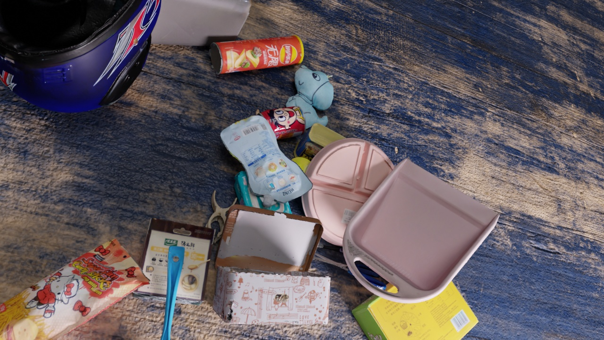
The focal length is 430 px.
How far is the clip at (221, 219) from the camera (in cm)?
81.5
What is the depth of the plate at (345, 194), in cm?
89.9
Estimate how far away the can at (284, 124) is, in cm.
94.0
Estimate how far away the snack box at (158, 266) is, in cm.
73.7
